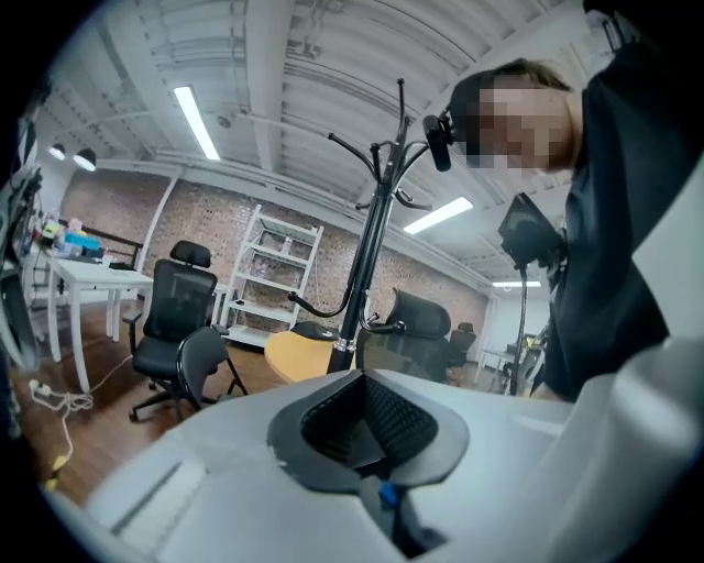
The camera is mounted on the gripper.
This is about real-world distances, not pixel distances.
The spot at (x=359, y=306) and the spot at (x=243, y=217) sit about 2.99 m from each other.
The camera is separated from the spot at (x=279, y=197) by 2.56 m.
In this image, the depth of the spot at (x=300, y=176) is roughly 2.66 m.
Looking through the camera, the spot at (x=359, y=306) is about 0.34 m away.
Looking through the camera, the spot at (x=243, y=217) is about 2.34 m away.
